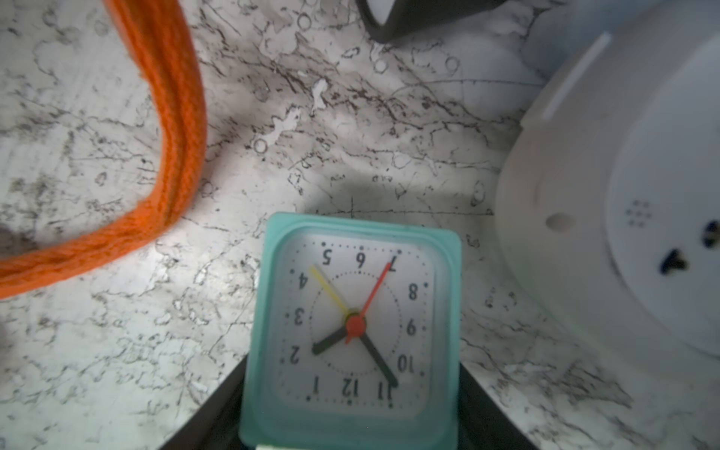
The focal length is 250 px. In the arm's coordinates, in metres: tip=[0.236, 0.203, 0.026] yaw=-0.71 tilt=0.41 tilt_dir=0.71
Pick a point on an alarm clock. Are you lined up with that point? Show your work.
Alarm clock: at (350, 330)
Going straight down, the gripper lands at: (354, 364)
Error right in the picture ≈ -0.003 m
Error up in the picture ≈ 0.020 m
Picture right, in the arm's axes = (cos(yaw), sin(yaw)) = (cos(-0.71), sin(-0.71)) = (0.758, -0.652)
Picture up, in the arm's axes = (-sin(yaw), cos(yaw)) = (0.652, 0.758)
Move = error right · picture right + error up · picture up = -0.003 · (0.758, -0.652) + 0.020 · (0.652, 0.758) = (0.011, 0.017) m
Goal = tip + move = (0.236, 0.203) + (0.011, 0.017) = (0.247, 0.220) m
Length of the move = √(0.011² + 0.017²) = 0.02025 m
Lined up (within 0.02 m)? 0.02025 ≥ 0.02, so no
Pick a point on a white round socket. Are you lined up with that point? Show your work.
White round socket: at (624, 195)
Going straight down, the gripper lands at: (354, 364)
Error right in the picture ≈ 0.067 m
Error up in the picture ≈ 0.059 m
Picture right, in the arm's axes = (cos(yaw), sin(yaw)) = (cos(-0.71), sin(-0.71)) = (0.758, -0.652)
Picture up, in the arm's axes = (-sin(yaw), cos(yaw)) = (0.652, 0.758)
Move = error right · picture right + error up · picture up = 0.067 · (0.758, -0.652) + 0.059 · (0.652, 0.758) = (0.089, 0.001) m
Goal = tip + move = (0.236, 0.203) + (0.089, 0.001) = (0.325, 0.204) m
Length of the move = √(0.089² + 0.001²) = 0.089 m
Lined up (within 0.02 m)? 0.089 ≥ 0.02, so no
